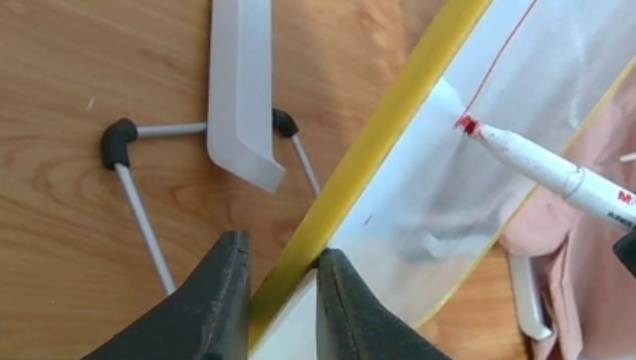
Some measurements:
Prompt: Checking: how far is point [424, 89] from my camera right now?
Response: About 12 cm.

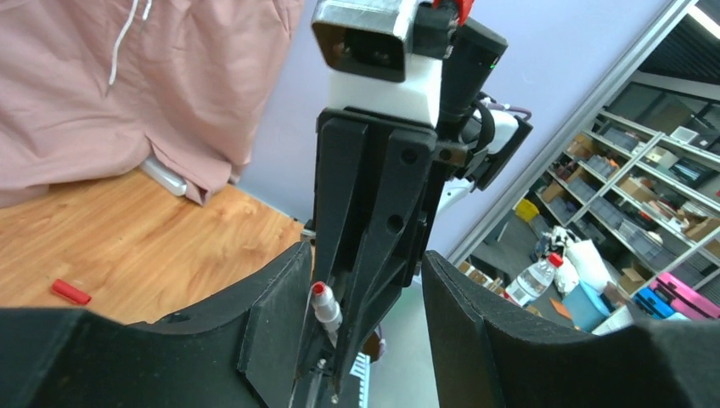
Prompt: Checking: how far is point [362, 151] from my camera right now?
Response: About 17 cm.

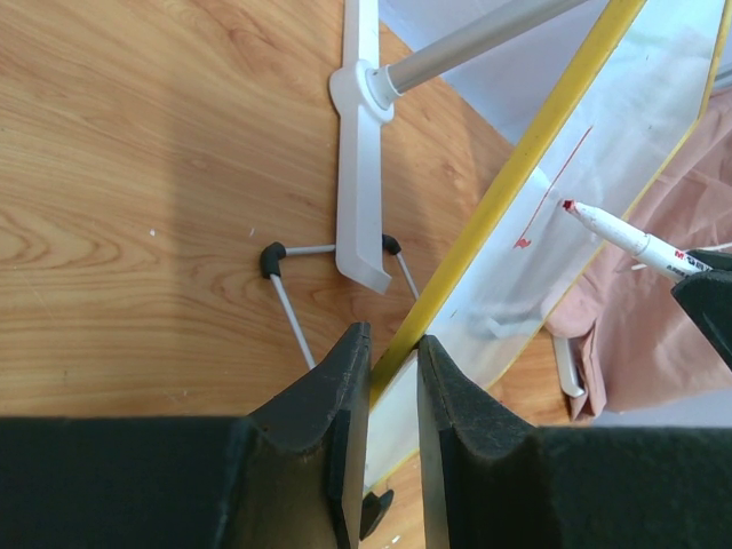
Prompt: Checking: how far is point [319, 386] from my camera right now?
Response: About 10 cm.

